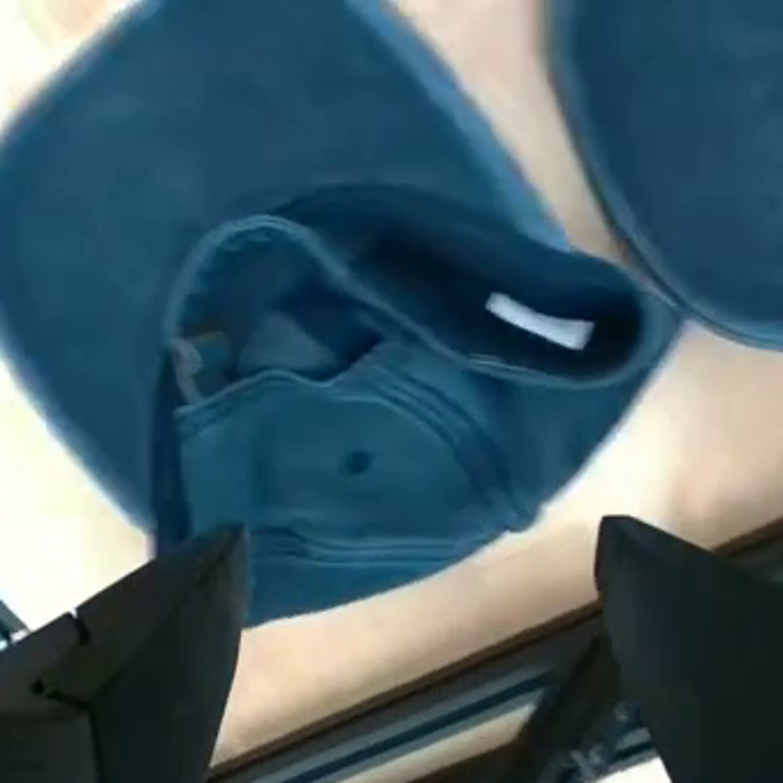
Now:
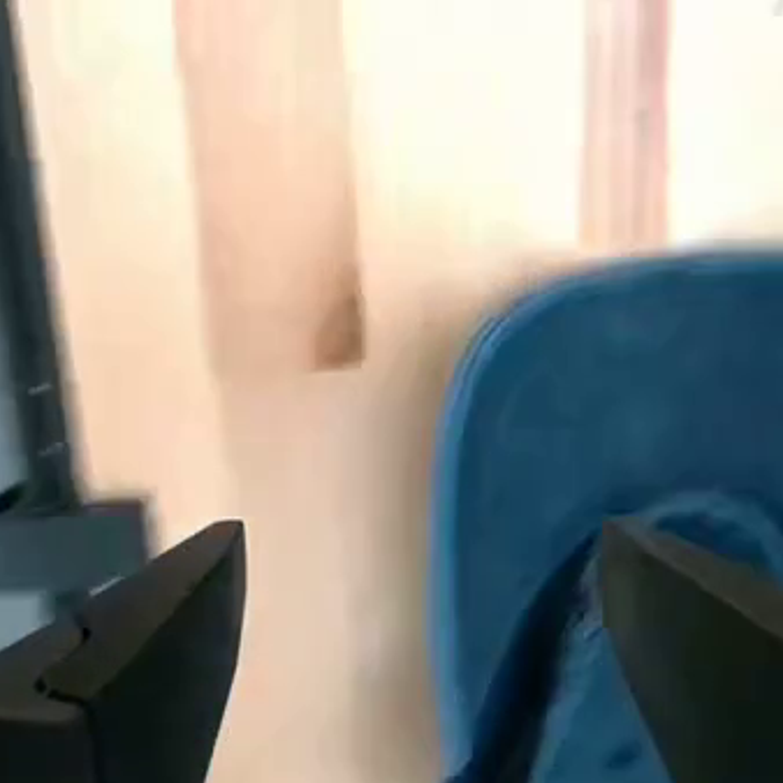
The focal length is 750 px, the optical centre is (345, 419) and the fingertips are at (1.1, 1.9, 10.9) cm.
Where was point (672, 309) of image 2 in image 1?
[137, 67]
